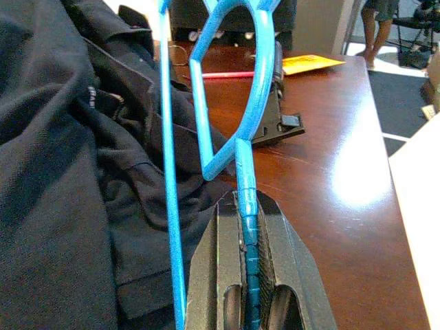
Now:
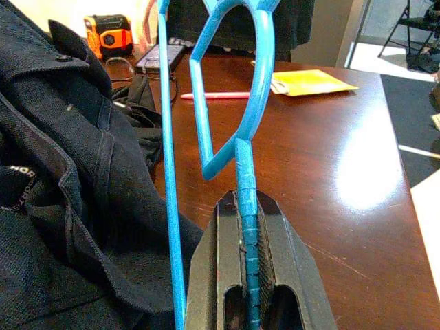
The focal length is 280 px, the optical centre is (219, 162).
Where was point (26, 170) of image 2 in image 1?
[118, 97]
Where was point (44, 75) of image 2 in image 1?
[125, 37]
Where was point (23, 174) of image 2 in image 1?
[116, 98]
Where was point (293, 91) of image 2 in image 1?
[290, 70]
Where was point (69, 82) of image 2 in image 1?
[137, 44]
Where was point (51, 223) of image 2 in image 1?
[137, 128]
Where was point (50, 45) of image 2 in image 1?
[122, 21]
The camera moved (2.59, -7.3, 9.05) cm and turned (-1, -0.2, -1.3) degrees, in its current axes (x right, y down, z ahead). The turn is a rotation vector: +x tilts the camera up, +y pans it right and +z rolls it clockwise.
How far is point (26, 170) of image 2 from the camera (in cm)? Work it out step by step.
In image 1: (118, 97)
Lens distortion: small
Without the rotation = (118, 97) rotated by (1, 0.2, 1.3) degrees = (120, 90)
Disparity in x = 120 - 26 = 94 px
Pixels from centre = 120 - 219 = -99 px
Depth = (focal length × move right - pixels from centre × move ahead) / disparity = (280 × 2.59 - (-99) × 9.05) / 94 = (725.2 - (-895.95)) / 94 = 1621.15 / 94 = 17.2 cm
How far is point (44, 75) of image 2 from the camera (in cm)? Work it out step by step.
In image 1: (125, 37)
Lens distortion: small
Without the rotation = (125, 37) rotated by (1, 0.2, 1.3) degrees = (128, 29)
Disparity in x = 128 - 44 = 84 px
Pixels from centre = 128 - 219 = -91 px
Depth = (focal length × move right - pixels from centre × move ahead) / disparity = (280 × 2.59 - (-91) × 9.05) / 84 = (725.2 - (-823.55)) / 84 = 1548.75 / 84 = 18.4 cm
